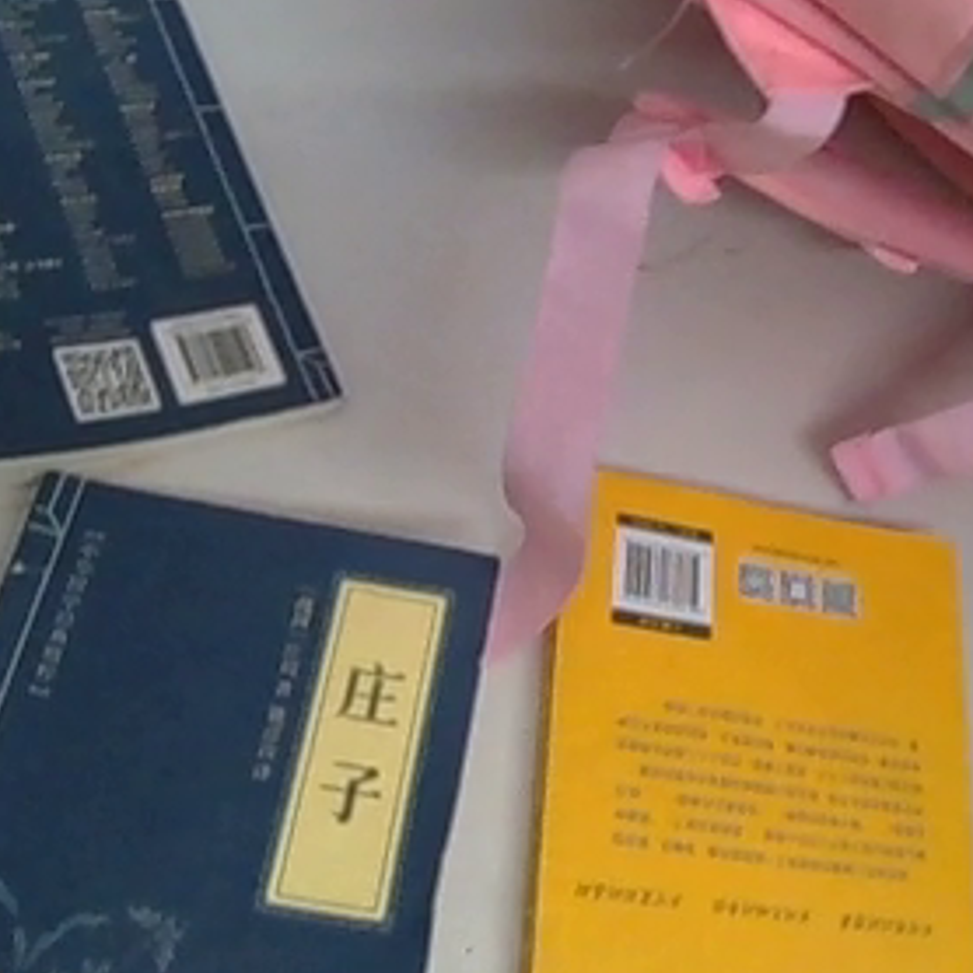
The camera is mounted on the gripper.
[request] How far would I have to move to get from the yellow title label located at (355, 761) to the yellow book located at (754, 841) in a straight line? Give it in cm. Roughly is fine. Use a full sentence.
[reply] The distance separating the yellow title label and the yellow book is roughly 12 cm.
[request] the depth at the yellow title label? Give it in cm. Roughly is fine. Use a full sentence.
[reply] From the lens, the yellow title label is about 37 cm away.
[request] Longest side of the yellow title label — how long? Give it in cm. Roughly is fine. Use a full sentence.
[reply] The object referred to as the yellow title label is roughly 9 cm long.
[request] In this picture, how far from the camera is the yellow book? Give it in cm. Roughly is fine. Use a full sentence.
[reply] The camera sees the yellow book at a depth of 41 cm.
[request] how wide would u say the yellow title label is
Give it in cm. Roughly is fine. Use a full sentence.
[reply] The estimated width of the yellow title label is 3 cm.
